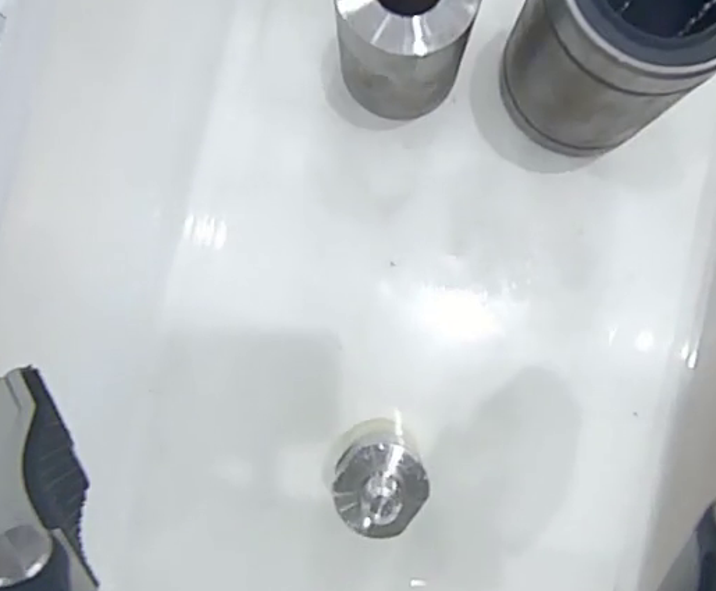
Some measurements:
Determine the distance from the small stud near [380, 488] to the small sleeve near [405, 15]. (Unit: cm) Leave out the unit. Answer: 12.4
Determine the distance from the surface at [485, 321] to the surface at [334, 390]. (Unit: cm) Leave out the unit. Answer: 5.4
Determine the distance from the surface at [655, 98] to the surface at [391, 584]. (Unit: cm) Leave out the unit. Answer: 16.4
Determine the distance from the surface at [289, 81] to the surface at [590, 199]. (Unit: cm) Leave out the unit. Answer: 10.5
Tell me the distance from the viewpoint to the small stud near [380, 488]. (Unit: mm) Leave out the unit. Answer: 166
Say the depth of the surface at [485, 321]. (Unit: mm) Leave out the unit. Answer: 214
